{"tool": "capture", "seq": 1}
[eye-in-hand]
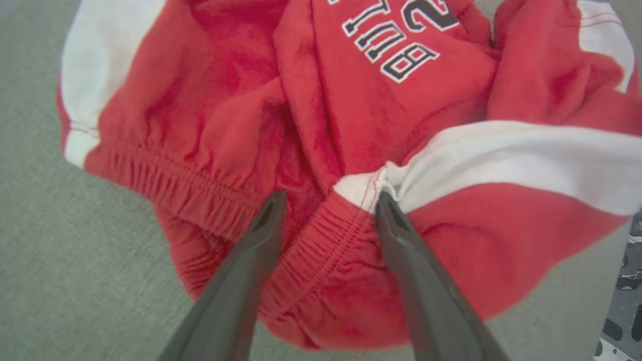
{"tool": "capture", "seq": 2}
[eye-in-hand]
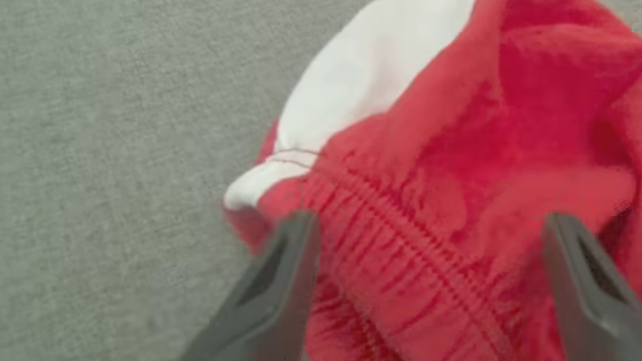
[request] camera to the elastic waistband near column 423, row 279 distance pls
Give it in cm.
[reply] The z-distance from the camera to the elastic waistband near column 423, row 279 is 10 centimeters.
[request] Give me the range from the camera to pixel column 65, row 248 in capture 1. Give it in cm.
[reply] The camera sees pixel column 65, row 248 in capture 1 at a depth of 11 centimeters.
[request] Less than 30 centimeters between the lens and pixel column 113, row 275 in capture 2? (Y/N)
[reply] Y
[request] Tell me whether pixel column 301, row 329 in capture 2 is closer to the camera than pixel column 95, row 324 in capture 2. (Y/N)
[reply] Y
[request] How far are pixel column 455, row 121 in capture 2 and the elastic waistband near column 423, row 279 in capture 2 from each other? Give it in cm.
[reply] In the real scene, pixel column 455, row 121 in capture 2 and the elastic waistband near column 423, row 279 in capture 2 are separated by 4 centimeters, point to point.
